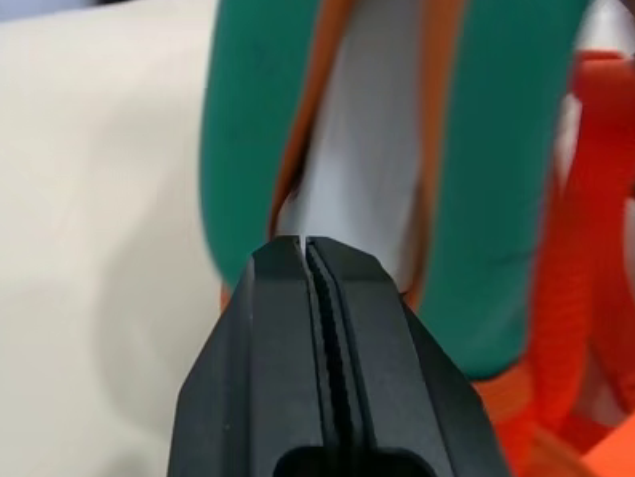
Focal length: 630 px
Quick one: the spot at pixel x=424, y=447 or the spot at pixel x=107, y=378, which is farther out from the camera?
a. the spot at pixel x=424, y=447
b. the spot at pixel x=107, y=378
b

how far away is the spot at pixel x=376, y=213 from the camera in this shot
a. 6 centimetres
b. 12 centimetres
b

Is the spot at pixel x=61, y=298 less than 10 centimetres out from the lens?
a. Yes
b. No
b

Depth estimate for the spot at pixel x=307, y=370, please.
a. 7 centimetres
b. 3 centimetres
a

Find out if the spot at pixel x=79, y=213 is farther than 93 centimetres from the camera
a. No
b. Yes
a

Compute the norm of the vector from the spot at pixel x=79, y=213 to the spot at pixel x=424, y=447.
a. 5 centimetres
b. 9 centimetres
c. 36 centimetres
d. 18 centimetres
c

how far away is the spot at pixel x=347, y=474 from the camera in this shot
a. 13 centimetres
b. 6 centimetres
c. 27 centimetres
b

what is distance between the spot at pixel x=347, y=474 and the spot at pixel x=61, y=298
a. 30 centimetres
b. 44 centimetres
a

